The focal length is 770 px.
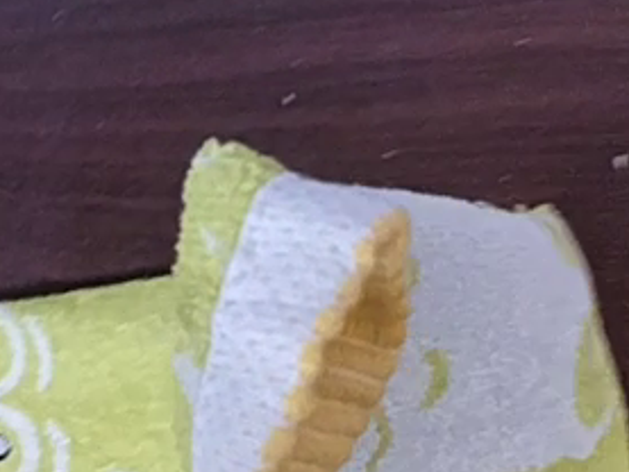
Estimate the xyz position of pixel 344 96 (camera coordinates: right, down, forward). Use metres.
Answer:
(0.010, -0.044, 0.242)

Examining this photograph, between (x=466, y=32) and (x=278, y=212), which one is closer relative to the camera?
(x=278, y=212)

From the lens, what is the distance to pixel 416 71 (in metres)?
0.24

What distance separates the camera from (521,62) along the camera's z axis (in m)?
0.23

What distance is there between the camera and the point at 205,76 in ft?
0.83

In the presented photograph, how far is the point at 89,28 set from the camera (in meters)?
0.27

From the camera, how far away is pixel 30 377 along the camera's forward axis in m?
0.23

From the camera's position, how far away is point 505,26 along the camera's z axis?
0.24 metres

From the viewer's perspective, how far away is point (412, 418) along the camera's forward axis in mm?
137

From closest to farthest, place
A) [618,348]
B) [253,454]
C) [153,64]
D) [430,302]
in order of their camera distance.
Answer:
[253,454], [430,302], [618,348], [153,64]

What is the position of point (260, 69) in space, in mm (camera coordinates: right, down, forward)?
(-18, -55, 250)

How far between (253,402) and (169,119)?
0.601 feet

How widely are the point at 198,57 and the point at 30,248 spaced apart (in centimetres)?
8.8

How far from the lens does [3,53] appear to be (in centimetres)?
27.2

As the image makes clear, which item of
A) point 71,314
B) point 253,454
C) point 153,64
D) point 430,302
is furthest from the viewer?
point 153,64

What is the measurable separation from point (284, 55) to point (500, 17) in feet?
0.24

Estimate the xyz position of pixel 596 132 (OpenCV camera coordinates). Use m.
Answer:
(0.087, -0.030, 0.224)

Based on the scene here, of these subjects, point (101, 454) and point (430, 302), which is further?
point (101, 454)

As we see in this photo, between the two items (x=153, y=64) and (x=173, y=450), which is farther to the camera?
(x=153, y=64)

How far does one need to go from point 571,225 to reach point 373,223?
151 millimetres

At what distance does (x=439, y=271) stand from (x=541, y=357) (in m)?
0.03

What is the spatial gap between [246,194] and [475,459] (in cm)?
7.7

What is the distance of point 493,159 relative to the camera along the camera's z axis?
22.9cm
